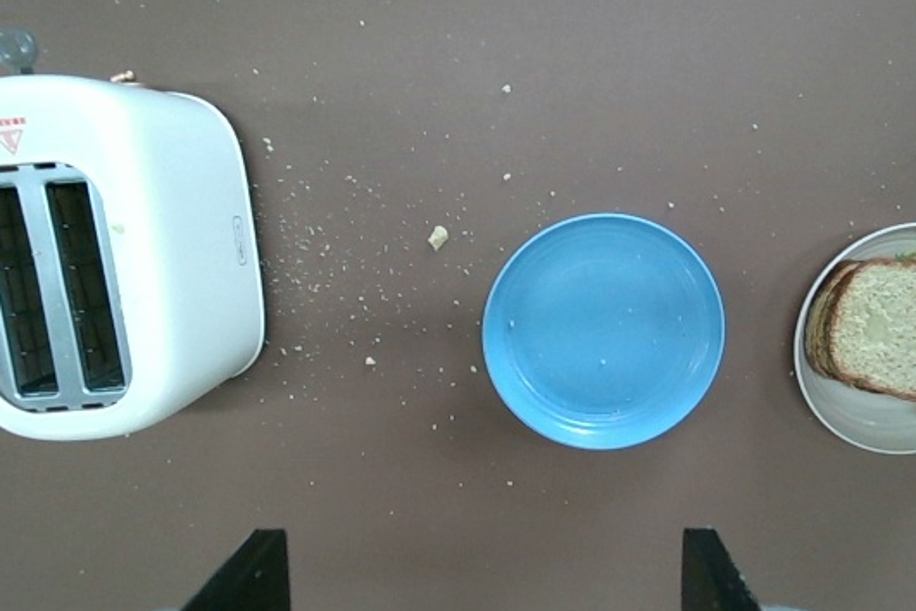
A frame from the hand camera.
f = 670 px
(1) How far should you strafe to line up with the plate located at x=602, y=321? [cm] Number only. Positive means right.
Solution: 7.0
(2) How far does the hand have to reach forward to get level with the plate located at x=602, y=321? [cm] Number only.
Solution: 39.8
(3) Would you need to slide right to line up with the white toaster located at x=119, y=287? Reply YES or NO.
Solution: NO
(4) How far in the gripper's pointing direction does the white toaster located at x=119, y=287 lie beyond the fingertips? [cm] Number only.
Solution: 23.1
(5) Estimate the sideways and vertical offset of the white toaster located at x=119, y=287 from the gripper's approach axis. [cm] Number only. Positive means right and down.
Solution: (-23.2, -4.4)
